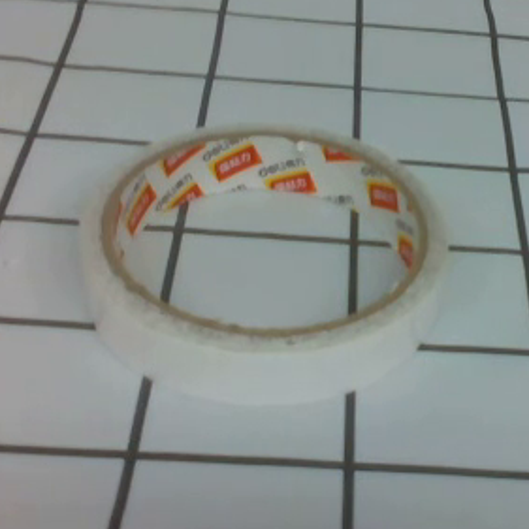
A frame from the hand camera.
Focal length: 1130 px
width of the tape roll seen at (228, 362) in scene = 92 millimetres
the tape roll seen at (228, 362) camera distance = 267 millimetres
